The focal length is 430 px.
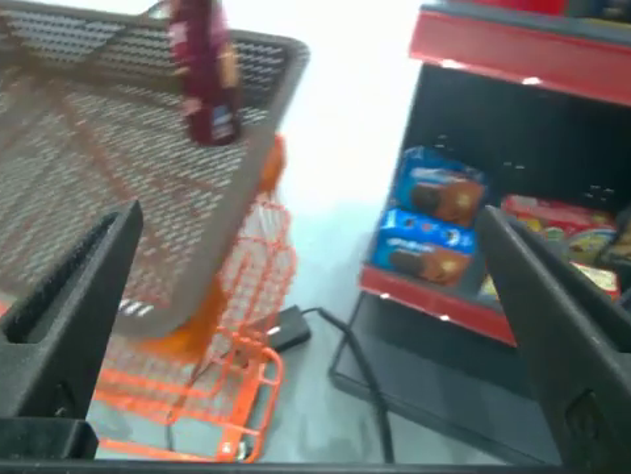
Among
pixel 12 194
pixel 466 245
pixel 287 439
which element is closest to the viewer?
pixel 12 194

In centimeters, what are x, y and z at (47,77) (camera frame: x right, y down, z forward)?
(-33.4, -20.0, 51.4)

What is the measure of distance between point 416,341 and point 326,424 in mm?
300

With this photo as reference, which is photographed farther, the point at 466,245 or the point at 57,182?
the point at 466,245

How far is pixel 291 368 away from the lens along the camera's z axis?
1120mm

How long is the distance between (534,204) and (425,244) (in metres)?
0.188

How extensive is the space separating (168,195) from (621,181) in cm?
63.9

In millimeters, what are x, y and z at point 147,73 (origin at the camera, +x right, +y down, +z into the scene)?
(-198, -193, 498)

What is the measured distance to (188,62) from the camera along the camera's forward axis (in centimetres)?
38.4

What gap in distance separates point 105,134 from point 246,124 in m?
0.156

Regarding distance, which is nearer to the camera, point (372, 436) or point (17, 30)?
point (17, 30)

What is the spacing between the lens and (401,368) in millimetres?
1069

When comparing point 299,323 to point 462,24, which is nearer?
point 462,24

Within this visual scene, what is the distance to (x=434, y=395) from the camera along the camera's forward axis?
1.037 m

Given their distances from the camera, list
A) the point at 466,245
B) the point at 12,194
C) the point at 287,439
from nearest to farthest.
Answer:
the point at 12,194 → the point at 466,245 → the point at 287,439

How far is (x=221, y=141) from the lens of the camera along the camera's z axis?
1.463ft

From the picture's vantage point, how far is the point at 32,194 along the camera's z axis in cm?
40.1

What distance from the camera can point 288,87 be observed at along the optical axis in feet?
1.454

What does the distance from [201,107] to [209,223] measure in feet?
0.464

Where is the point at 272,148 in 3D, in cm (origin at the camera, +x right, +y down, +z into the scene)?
(-3.9, -8.0, 39.4)

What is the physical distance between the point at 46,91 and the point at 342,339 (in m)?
0.843

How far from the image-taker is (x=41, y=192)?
403 millimetres

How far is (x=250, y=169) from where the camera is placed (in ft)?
1.227
